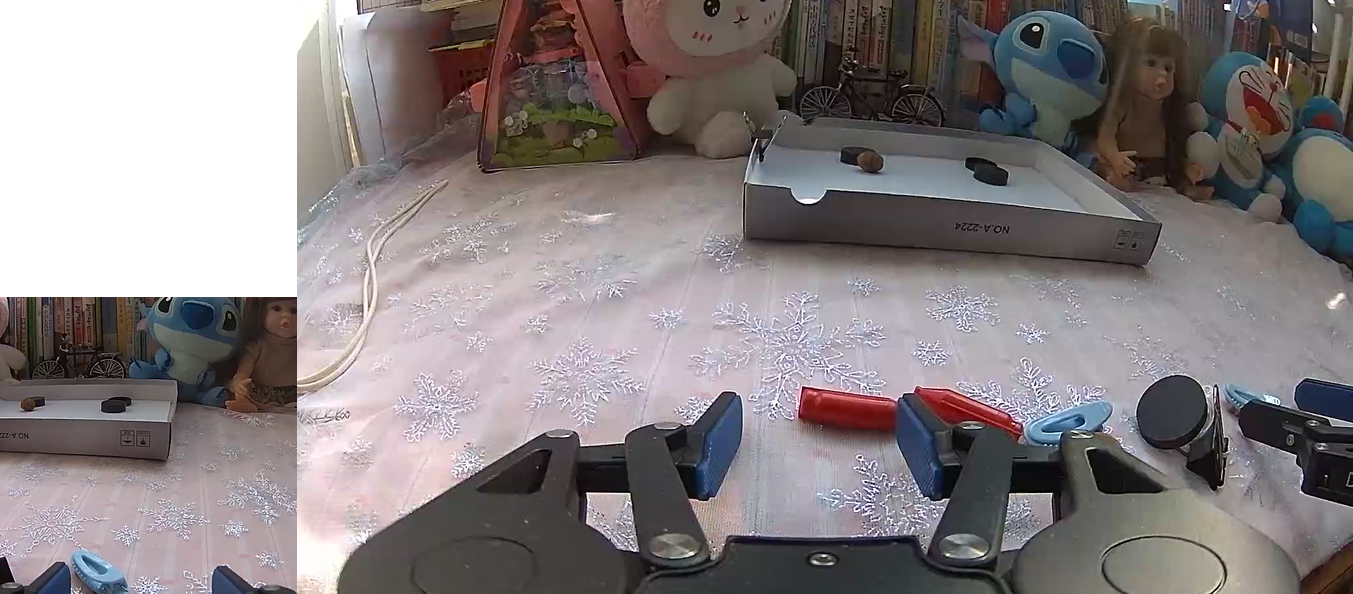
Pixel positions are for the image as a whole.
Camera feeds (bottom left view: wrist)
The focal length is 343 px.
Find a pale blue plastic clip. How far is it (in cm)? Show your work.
Pixel: (99, 575)
Edges: (90, 590), (108, 562)
Span in the image = sqrt((108 - 90)^2 + (590 - 562)^2) = 33 px
Actual span ≈ 1.7 cm
Depth = focal length * actual span / span in the image = 343 * 1.7 / 33 = 17.7 cm
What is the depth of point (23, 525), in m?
0.218
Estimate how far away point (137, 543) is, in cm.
20.6
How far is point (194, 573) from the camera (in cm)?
18.3
